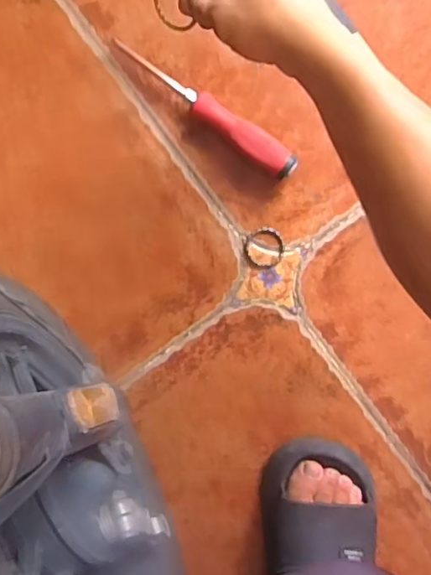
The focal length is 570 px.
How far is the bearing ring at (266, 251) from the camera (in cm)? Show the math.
Edges: (242, 248), (285, 248)
Real size across the line of sight ≈ 4.5 cm
Size in pixels = 285 − 242 = 43 px
Distance from the camera = focal length × real size ÷ size in pixels = 570 × 4.5 ÷ 43 = 59.7 cm
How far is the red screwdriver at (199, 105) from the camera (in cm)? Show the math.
Edges: (117, 39), (292, 172)
Real size across the line of sight ≈ 21.5 cm
Size in pixels = √((292 − 117)² + (172 − 39)²) = 220 px
Distance from the camera = focal length × real size ÷ size in pixels = 570 × 21.5 ÷ 220 = 55.7 cm
